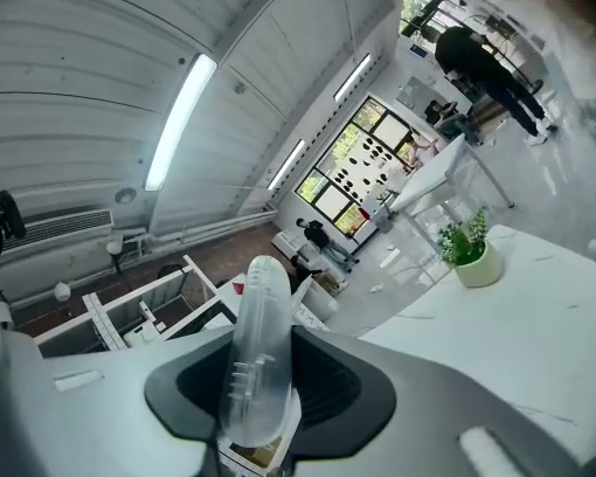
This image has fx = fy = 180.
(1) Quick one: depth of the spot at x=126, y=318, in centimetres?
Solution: 107.3 cm or so.
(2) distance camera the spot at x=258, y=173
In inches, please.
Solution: That's 130.2 in.
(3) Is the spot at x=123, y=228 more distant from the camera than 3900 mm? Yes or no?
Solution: no
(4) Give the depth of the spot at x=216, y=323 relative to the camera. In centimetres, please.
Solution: Maybe 137.6 cm.
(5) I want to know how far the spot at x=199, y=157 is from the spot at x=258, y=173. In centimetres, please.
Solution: The distance is about 145.6 cm.
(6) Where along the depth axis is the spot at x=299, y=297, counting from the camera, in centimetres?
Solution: 262.9 cm, roughly.
